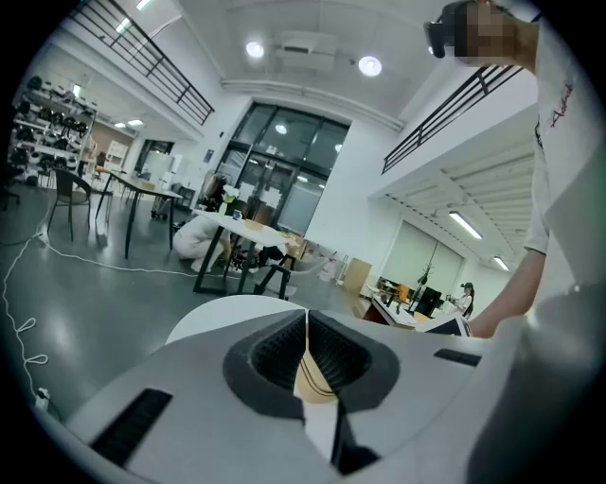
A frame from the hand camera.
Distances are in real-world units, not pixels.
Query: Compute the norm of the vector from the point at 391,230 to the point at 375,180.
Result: approx. 4.9 ft
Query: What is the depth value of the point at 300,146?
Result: approx. 13.1 ft
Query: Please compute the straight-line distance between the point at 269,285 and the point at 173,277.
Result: approx. 3.5 ft
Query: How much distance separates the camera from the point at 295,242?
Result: approx. 10.7 ft
